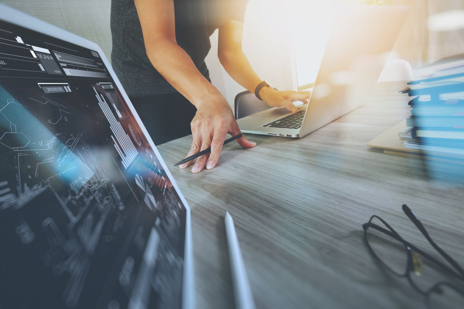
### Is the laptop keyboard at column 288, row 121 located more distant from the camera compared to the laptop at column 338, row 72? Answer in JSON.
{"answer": true}

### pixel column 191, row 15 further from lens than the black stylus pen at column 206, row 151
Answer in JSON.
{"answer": true}

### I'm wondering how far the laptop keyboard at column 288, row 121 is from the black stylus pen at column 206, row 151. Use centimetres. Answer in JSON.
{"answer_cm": 22.9}

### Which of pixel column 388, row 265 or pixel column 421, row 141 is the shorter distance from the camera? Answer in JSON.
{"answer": "pixel column 388, row 265"}

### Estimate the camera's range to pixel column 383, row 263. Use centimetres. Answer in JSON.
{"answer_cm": 24.4}

